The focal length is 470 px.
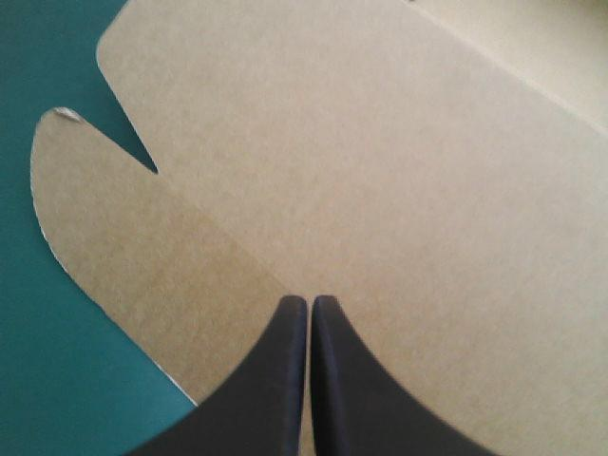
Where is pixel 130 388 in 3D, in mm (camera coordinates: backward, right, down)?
(-298, -109, 115)

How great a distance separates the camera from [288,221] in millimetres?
298

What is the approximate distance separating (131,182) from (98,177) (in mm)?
25

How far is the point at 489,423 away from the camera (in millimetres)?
259

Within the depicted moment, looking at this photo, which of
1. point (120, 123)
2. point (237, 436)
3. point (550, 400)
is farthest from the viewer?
point (120, 123)

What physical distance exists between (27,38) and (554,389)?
0.432 metres

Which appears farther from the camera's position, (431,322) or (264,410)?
(431,322)

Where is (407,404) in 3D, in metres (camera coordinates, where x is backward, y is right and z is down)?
(-0.074, 0.016, 0.031)

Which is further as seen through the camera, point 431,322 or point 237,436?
point 431,322

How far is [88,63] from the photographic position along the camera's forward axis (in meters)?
0.358

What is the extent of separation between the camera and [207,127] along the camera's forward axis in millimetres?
316

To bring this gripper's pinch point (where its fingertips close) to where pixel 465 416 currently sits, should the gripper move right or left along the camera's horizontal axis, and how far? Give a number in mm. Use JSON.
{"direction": "right", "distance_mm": 88}

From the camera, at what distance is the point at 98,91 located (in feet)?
1.153

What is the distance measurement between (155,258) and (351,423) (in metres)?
0.272

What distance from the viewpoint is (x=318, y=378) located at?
0.093m

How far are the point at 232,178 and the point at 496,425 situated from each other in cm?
21.1

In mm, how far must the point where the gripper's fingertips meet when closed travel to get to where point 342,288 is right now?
165

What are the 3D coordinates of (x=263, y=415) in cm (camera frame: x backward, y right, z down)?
(-6.9, -0.6, 3.0)

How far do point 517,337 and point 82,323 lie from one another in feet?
0.881

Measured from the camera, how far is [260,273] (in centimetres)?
31.1

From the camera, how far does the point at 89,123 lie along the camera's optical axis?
0.346 meters

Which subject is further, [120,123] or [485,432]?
[120,123]

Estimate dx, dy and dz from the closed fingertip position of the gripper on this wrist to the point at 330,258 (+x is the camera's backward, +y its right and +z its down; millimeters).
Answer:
(-167, 15, 1)

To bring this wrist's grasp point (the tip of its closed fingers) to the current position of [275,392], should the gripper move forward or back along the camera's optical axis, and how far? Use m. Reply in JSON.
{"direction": "back", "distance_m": 0.047}

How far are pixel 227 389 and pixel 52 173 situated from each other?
0.314m

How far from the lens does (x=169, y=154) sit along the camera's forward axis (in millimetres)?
318

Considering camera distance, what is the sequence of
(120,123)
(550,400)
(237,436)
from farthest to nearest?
(120,123) → (550,400) → (237,436)
